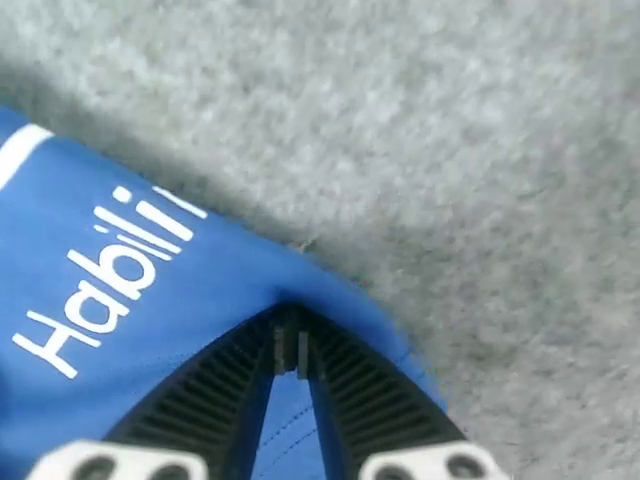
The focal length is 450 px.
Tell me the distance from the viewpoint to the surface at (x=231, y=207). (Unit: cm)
10.7 centimetres.

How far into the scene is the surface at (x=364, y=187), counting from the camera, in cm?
10.4 centimetres.

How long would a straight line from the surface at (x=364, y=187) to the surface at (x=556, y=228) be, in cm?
4.7 centimetres.

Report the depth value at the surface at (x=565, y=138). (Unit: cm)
9.9 centimetres.

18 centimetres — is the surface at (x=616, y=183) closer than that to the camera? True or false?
True.

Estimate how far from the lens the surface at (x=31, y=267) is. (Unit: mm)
113 millimetres.

